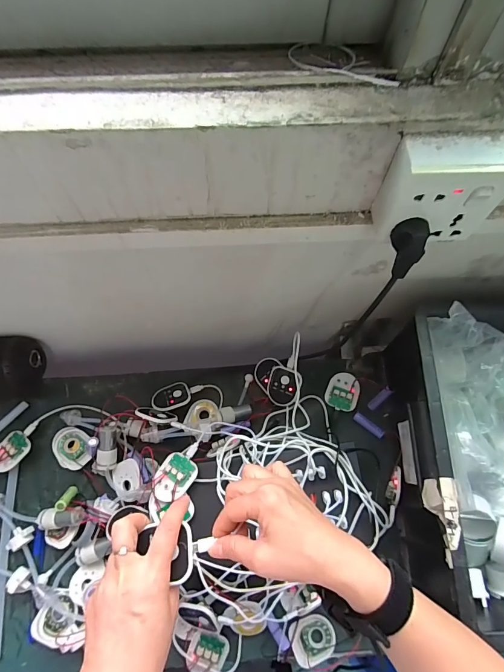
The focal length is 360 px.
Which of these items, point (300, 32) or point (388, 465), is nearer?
point (300, 32)

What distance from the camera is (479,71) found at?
0.275 metres

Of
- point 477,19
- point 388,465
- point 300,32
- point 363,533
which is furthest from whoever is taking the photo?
point 388,465

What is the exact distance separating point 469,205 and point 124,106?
11.04 inches

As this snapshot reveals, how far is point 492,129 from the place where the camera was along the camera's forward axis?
27.6 centimetres

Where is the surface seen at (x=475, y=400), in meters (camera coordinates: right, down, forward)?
(0.299, 0.086, 0.468)

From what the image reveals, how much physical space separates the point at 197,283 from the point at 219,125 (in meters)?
0.222

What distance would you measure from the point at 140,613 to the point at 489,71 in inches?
19.40

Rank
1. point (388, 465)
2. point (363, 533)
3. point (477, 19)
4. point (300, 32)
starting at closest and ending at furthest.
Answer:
1. point (477, 19)
2. point (300, 32)
3. point (363, 533)
4. point (388, 465)

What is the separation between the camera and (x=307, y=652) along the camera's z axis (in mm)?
449

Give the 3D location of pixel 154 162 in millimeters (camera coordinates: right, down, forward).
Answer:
(-77, -137, 291)

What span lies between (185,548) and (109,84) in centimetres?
37.4

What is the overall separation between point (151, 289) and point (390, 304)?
1.218 ft

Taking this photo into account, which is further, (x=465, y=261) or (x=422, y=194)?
(x=465, y=261)

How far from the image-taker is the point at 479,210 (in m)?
0.300

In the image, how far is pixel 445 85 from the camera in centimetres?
27.8

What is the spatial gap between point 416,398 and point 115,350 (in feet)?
1.675

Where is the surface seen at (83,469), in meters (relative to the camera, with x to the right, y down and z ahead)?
(-0.254, 0.203, 0.545)

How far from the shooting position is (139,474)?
1.692 ft

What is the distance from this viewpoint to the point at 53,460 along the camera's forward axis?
560 millimetres

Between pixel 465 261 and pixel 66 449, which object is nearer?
pixel 465 261

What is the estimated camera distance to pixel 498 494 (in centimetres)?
40.4

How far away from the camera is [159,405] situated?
0.553 metres
